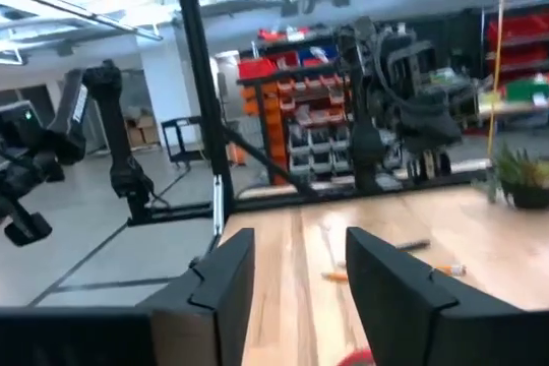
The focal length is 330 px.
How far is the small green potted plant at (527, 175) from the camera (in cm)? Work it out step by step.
True size ≈ 9.9 cm
Edges: (518, 208), (532, 158)
Apparent size = √((532 - 518)² + (208 - 158)²) = 52 px
Depth = focal length × true size / apparent size = 330 × 9.9 / 52 = 62.8 cm
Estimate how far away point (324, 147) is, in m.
2.342
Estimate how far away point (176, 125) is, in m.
5.227
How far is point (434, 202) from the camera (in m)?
0.731
